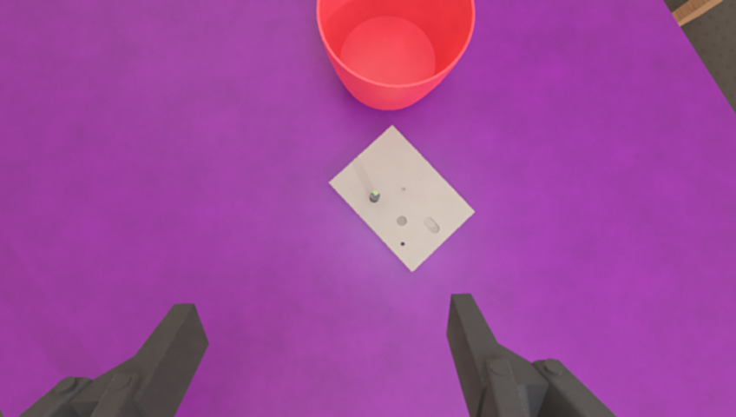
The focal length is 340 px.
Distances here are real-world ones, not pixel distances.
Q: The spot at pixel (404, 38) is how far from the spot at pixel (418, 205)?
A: Roughly 250 mm
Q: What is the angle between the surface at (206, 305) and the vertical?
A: Roughly 90 degrees
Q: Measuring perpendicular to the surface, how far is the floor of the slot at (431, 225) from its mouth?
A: Roughly 5 mm
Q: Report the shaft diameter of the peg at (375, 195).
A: Roughly 13 mm
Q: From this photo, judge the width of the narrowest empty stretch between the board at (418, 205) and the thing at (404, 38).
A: Roughly 23 mm
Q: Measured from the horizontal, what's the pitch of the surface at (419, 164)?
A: Roughly 0 degrees
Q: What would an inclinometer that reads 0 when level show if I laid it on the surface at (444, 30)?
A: Roughly 79 degrees
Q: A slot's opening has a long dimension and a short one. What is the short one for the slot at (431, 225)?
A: Roughly 14 mm
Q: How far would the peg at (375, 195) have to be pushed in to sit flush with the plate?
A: Roughly 29 mm
